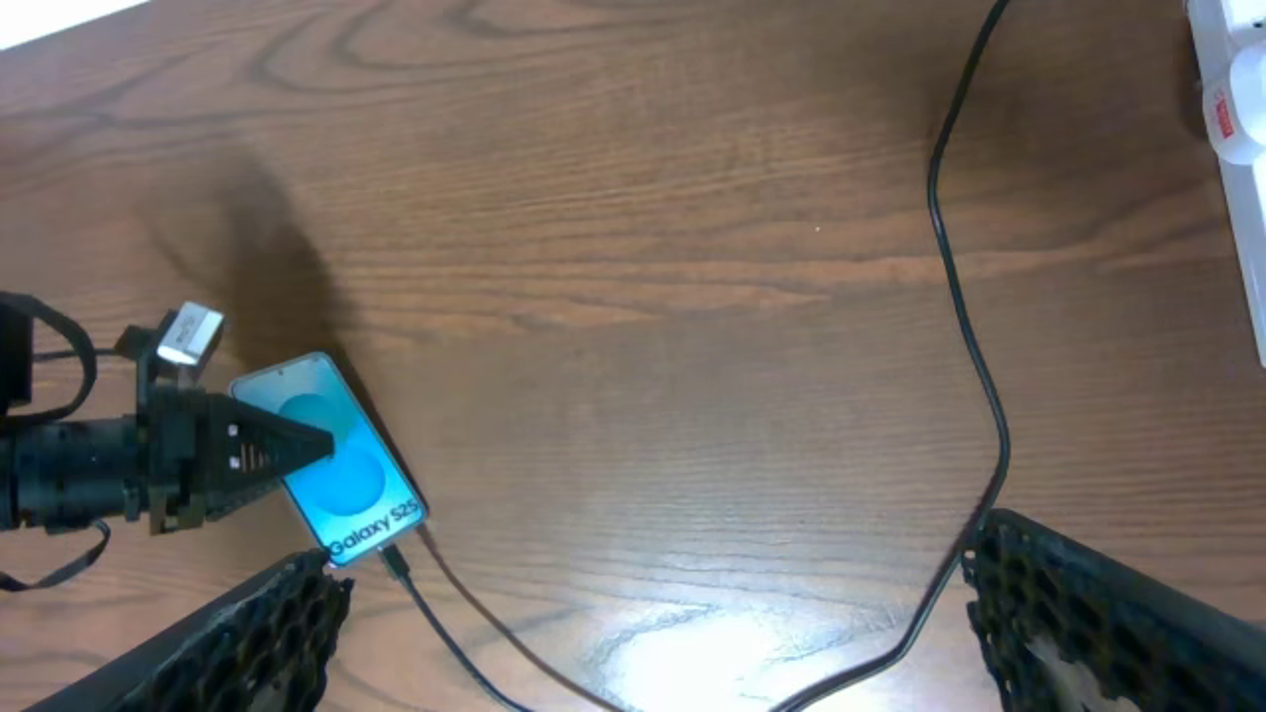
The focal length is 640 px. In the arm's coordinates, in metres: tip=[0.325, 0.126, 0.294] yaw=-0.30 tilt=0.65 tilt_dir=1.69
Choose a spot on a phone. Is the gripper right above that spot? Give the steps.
Phone: pixel (353, 495)
Where the gripper would land: (779, 489)
Error right in the image ≈ -0.275 m
Error up in the image ≈ -0.009 m
Image right, in the arm's axes = (cos(yaw), sin(yaw)) = (cos(-0.30), sin(-0.30)) = (0.955, -0.296)
Image up, in the arm's axes = (-sin(yaw), cos(yaw)) = (0.296, 0.955)
Move = error right × image right + error up × image up = -0.275 × (0.955, -0.296) + (-0.009) × (0.296, 0.955) = (-0.265, 0.073) m
New position = tip + move = (0.325, 0.126) + (-0.265, 0.073) = (0.060, 0.199) m
Distance to move = √((-0.265)² + 0.073²) = 0.275 m
Lined up (within 0.02 m)? 0.275 ≥ 0.02, so no
